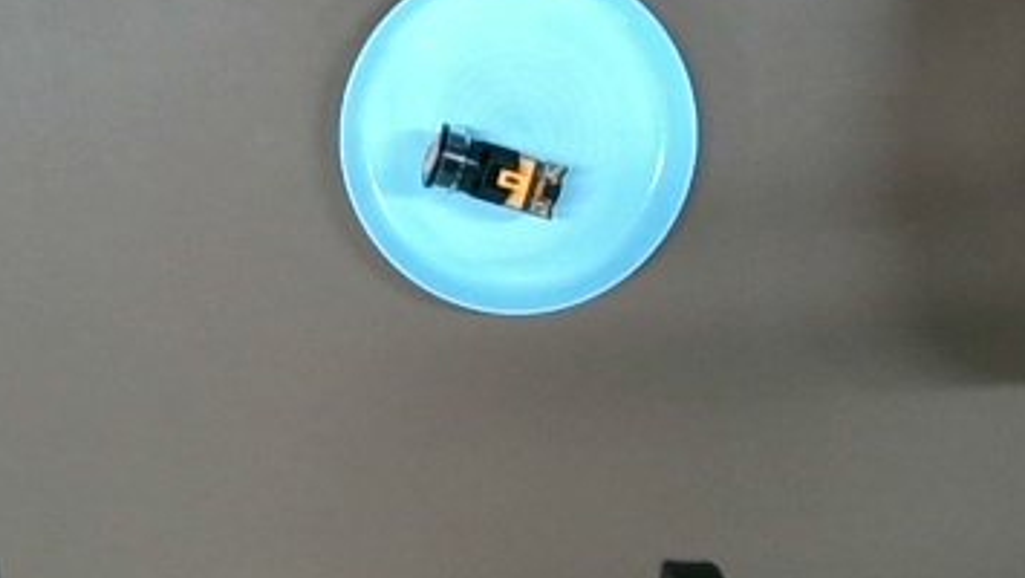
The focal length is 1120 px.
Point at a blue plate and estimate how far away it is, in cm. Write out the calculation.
Pixel: (535, 56)
Edge pixels: (391, 262), (645, 8)
Apparent span = √((645 - 391)² + (262 - 8)²) = 359 px
Physical span ≈ 18.6 cm
Distance = focal length · physical span / apparent span = 1120 · 18.6 / 359 = 58.0 cm
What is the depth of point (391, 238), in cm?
59.2
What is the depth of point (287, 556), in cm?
62.2
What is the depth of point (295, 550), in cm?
62.1
